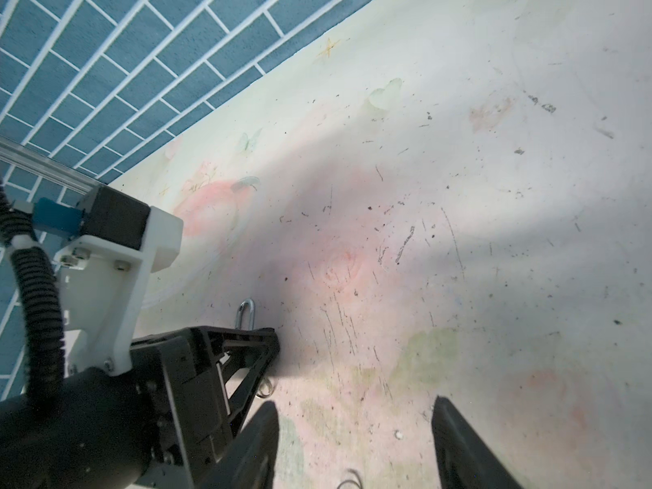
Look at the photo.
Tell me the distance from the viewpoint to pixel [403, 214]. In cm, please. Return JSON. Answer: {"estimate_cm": 20}
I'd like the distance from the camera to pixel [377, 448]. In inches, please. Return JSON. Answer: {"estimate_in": 6}
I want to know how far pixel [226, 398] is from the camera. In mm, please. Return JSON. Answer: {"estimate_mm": 150}
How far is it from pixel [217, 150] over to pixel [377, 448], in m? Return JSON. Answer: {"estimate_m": 0.40}
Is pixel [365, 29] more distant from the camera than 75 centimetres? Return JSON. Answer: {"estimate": false}
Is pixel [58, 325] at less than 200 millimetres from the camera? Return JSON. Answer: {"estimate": true}
